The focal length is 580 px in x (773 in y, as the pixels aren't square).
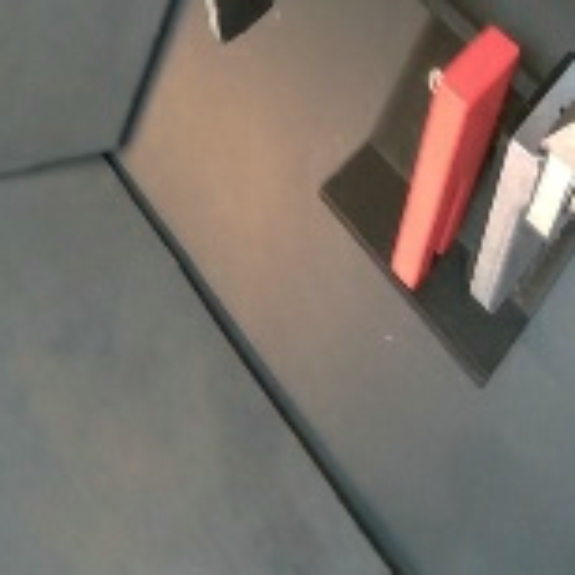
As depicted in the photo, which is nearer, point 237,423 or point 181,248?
point 237,423

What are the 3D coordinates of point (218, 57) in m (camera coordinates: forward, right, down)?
(0.403, -0.048, -0.120)

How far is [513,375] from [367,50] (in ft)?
0.539

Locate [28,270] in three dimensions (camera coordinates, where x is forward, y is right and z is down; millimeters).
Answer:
(445, -191, -10)

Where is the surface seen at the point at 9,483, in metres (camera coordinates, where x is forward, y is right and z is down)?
(0.396, -0.179, 0.095)

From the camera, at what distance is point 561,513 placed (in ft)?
1.021

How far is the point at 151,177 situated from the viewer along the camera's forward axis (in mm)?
454

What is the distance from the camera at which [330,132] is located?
14.25 inches

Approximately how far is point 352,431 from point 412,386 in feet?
0.163

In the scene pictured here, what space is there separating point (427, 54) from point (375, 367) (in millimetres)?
146

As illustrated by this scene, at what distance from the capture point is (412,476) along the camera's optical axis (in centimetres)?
35.9

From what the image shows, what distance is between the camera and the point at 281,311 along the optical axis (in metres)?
0.399

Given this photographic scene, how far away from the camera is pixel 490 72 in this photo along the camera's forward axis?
22.6cm

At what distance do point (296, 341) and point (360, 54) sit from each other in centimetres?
14.7

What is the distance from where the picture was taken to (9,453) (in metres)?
0.403

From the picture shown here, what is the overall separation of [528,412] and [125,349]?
268 millimetres

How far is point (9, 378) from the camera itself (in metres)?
0.419

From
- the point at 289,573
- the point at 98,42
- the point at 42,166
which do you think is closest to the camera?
the point at 289,573

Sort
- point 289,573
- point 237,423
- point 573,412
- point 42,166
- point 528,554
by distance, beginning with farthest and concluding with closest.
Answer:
point 42,166 > point 237,423 > point 289,573 > point 528,554 > point 573,412

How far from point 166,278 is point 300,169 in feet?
0.409

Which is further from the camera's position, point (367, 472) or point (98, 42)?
point (98, 42)

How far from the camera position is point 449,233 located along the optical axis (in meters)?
0.299

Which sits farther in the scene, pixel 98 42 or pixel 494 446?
pixel 98 42
